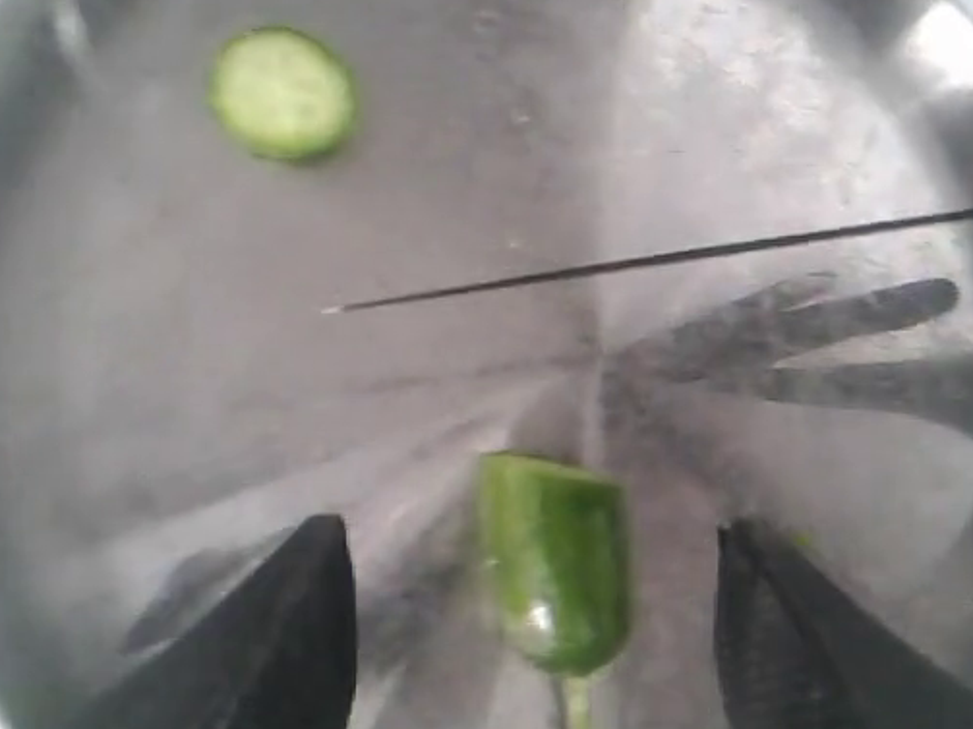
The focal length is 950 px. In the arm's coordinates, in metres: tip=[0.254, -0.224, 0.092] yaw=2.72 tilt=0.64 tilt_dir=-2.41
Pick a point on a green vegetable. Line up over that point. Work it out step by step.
Green vegetable: at (283, 93)
Spot straight below the gripper: (431, 569)
Offset right in the picture ≈ -0.033 m
Offset up in the picture ≈ 0.090 m
Picture right, in the arm's axes = (cos(yaw), sin(yaw)) = (cos(2.72), sin(2.72)) = (-0.912, 0.409)
Picture up, in the arm's axes = (-sin(yaw), cos(yaw)) = (-0.409, -0.912)
Move = offset right * picture right + offset up * picture up = -0.033 * (-0.912, 0.409) + 0.090 * (-0.409, -0.912) = (-0.007, -0.096) m
New position = tip + move = (0.254, -0.224) + (-0.007, -0.096) = (0.247, -0.320) m
Length of the move = sqrt((-0.007)^2 + (-0.096)^2) = 0.096 m
Lined up before moving (within 0.02 m)? 0.096 >= 0.02, so no
